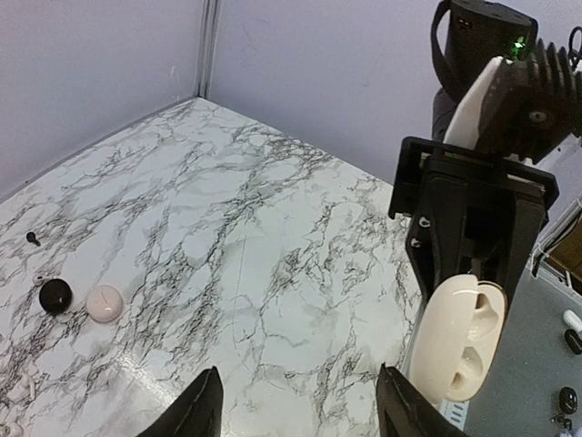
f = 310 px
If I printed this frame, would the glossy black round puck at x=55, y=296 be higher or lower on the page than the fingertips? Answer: higher
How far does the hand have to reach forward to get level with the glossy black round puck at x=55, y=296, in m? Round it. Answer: 0.17 meters
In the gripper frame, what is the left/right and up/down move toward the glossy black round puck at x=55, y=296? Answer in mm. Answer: 311 millimeters to the left, 123 millimeters down
